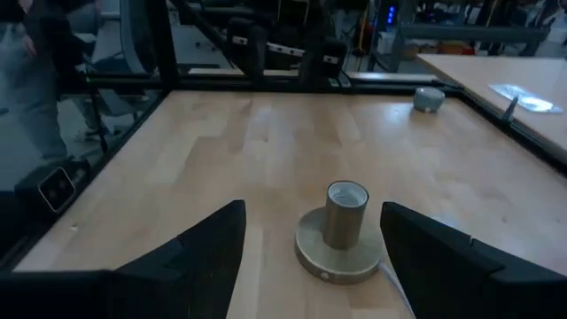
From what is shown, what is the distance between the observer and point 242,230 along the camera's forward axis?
0.325 feet

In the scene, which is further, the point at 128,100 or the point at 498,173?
the point at 128,100

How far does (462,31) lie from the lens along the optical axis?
205.0 centimetres

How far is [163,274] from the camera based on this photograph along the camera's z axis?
0.184 feet

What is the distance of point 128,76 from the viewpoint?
689 millimetres

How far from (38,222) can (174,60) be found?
17.87 inches

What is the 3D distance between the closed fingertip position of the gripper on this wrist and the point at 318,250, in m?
0.20

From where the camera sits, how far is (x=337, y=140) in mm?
516

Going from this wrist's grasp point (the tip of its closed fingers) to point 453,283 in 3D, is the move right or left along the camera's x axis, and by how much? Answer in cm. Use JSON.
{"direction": "right", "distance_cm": 2.8}

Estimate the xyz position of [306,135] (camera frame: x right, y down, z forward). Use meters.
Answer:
(0.038, -0.047, 0.531)

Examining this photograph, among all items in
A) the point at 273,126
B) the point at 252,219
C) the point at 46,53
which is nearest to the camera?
the point at 252,219

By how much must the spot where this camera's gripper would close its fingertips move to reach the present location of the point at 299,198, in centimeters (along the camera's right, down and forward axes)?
(0.9, 3.2, 27.7)

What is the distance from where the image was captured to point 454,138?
0.54m

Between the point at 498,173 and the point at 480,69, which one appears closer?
the point at 498,173

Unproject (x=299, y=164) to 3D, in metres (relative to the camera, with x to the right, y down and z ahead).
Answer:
(0.023, 0.005, 0.452)

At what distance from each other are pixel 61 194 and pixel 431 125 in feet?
2.03

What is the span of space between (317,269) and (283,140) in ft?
0.89

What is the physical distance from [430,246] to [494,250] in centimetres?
1.4

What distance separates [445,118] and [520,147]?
0.14 m

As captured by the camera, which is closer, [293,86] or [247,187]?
[247,187]

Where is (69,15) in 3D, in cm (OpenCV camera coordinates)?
(-48.5, -32.7, 64.1)

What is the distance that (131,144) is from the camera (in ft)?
1.59

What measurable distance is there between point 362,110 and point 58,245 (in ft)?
1.84

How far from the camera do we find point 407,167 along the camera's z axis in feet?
1.49

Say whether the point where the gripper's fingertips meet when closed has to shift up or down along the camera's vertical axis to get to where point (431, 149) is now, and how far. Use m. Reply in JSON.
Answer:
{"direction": "up", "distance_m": 0.039}

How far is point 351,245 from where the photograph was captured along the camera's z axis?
0.29m

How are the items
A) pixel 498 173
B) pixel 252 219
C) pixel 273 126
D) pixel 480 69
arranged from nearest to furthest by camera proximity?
pixel 252 219, pixel 498 173, pixel 273 126, pixel 480 69
